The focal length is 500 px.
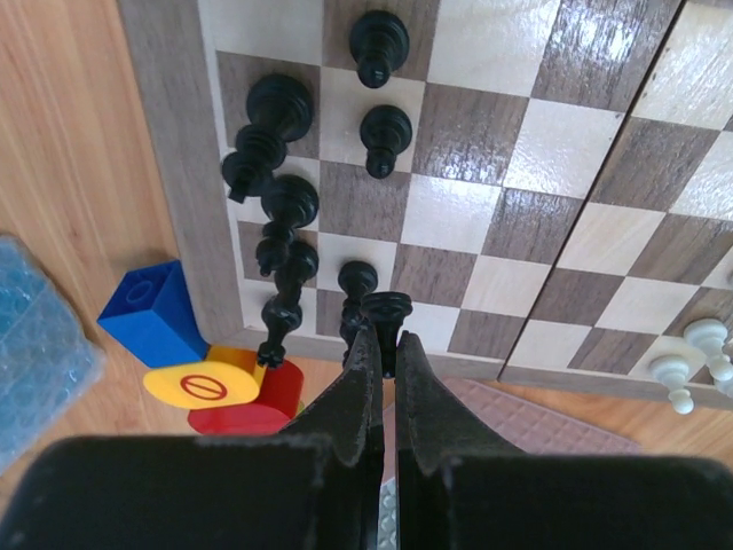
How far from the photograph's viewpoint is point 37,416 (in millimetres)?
252

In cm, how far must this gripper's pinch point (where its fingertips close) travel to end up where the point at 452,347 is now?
8.1

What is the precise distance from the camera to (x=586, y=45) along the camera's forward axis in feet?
0.414

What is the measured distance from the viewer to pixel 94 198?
8.57 inches

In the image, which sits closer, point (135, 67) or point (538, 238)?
point (135, 67)

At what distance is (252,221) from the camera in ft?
0.603

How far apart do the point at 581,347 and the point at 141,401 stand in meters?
0.284

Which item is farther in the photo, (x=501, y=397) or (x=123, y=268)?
(x=501, y=397)

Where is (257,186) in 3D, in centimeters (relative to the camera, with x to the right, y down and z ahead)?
(-2.7, -2.2, 12.3)

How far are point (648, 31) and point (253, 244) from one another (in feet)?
0.471

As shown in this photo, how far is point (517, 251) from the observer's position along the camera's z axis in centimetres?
17.9

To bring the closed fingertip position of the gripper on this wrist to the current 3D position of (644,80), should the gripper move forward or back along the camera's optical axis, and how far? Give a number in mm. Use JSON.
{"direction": "back", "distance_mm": 19}

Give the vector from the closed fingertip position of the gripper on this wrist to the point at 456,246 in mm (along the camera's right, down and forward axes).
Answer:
(26, -29, 31)

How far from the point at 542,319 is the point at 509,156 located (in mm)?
80

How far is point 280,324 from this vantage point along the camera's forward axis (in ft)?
0.679

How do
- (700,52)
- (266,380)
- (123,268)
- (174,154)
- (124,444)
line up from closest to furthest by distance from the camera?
1. (124,444)
2. (700,52)
3. (174,154)
4. (123,268)
5. (266,380)

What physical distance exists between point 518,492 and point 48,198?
0.800 ft

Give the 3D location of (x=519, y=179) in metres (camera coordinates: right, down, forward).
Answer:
(0.049, -0.031, 0.157)

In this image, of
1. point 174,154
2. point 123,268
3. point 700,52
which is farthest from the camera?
point 123,268

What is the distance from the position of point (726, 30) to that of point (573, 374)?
15.3cm

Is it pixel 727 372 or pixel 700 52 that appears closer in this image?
pixel 700 52

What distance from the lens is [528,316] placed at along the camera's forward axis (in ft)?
0.666

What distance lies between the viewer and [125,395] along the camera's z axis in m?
0.339

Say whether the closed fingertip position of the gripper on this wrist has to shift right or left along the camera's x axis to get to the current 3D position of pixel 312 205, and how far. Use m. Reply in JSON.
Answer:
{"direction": "left", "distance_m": 0.025}

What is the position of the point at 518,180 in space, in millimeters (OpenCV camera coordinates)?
(49, -30, 157)

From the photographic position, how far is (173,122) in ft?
0.520

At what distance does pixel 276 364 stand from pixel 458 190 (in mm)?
99
